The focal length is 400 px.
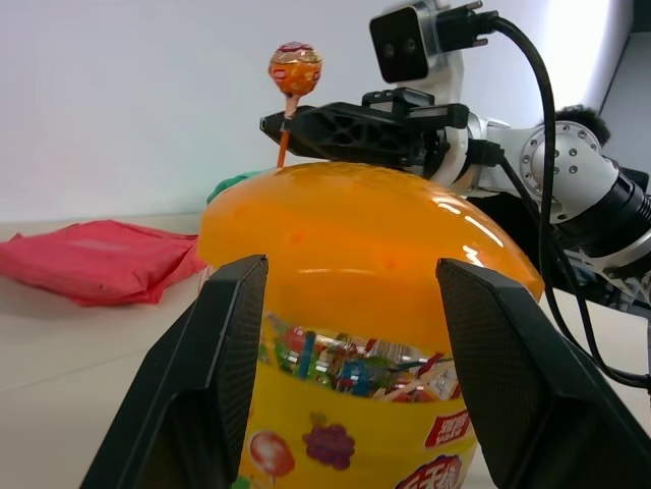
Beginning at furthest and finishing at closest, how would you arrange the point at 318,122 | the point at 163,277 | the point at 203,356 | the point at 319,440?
the point at 163,277 → the point at 318,122 → the point at 319,440 → the point at 203,356

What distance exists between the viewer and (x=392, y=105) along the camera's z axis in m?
0.221

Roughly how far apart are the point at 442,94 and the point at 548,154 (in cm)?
7.8

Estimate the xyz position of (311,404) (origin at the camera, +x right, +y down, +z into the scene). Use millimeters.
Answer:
(-5, 52, 130)

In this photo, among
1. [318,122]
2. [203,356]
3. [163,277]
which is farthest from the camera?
[163,277]

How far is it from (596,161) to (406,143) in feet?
0.500

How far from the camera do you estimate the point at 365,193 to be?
0.465ft

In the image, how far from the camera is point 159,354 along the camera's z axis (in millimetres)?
64

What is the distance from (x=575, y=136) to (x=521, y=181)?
47 mm

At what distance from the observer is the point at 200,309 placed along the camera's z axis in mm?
70

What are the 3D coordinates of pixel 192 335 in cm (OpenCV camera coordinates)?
(-2.2, 1.5, 6.5)

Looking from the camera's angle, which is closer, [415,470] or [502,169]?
[415,470]

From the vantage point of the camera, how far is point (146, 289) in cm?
46.3

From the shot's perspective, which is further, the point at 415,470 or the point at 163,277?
the point at 163,277

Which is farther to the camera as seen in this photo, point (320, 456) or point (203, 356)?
point (320, 456)

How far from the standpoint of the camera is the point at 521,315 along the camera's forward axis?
6.8cm

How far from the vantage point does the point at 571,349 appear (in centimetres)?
6.3

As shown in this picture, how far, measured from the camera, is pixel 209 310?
7.0cm

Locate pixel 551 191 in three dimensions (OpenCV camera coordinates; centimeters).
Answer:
(14.5, -3.5, 25.6)

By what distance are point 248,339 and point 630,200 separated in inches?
11.91

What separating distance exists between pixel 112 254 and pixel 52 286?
90 millimetres

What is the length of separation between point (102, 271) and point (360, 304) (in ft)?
1.373

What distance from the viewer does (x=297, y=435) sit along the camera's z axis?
0.135 meters
